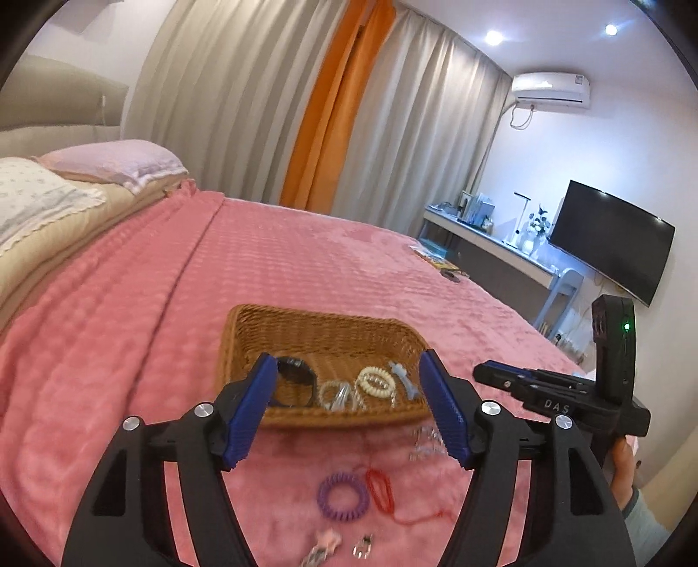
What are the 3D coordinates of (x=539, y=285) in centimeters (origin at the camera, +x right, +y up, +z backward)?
(126.6, 2.1, -145.3)

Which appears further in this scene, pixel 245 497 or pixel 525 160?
pixel 525 160

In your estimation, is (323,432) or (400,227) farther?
(400,227)

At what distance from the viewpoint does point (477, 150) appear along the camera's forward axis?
2186mm

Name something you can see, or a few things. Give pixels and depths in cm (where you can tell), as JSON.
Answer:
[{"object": "pink blanket", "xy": [131, 332], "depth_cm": 26.9}, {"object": "purple coil hair tie", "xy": [343, 497]}, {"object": "wicker basket", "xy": [271, 323], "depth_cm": 36.4}, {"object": "blue clip", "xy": [404, 377], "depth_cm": 37.0}]

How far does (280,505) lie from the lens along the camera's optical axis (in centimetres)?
17.6

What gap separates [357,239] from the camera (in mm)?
1147

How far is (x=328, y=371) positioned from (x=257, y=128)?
1.85 m

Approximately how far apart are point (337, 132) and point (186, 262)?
1.71 meters

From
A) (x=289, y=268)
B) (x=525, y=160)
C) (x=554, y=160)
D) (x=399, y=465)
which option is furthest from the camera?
(x=525, y=160)

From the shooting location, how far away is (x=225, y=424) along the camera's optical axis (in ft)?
0.24

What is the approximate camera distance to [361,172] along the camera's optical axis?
1.98 m

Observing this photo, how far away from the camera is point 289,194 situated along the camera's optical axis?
1898 mm

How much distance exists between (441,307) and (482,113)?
246.6cm

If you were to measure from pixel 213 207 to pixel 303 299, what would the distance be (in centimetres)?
71.3

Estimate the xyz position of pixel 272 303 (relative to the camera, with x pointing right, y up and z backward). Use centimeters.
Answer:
(-14.2, -2.7, -48.5)

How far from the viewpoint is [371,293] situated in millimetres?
658

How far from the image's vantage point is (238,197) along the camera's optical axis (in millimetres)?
1759
